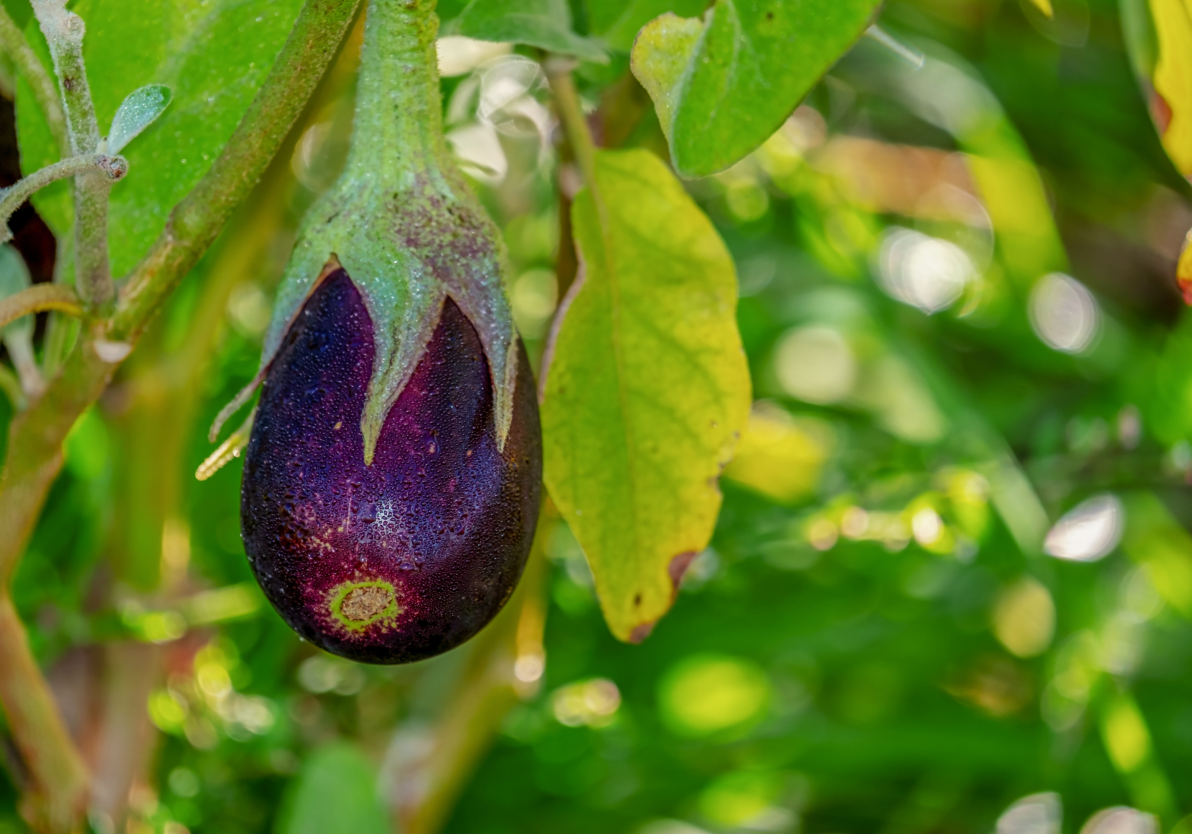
[request] Guess how far the green leaf at pixel (643,386) is from the lens. Answer in mm. A rough figure will do. Tell me briefly.
[reply] The depth is 483 millimeters.
[request] Which sits closer to the camera, the purple eggplant fruit at pixel (391,509) or the surface at (682,417), in this frame? Tell me briefly.
[reply] The purple eggplant fruit at pixel (391,509).
[request] What's the distance between the purple eggplant fruit at pixel (391,509) and the green leaf at pixel (643,386)? Answer in mm. A rough figure will do. Tell me briefly.
[reply] The distance is about 94 millimeters.
[request] Estimate how far from the lens the surface at (371,537) is. Answer in mm. A rough figure will do. Tell me briefly.
[reply] The surface at (371,537) sits about 413 millimeters away.
[request] What distance is the surface at (513,25) from the camera at? Answer in mm. A rough figure will do. Tell me briefly.
[reply] Around 453 millimeters.
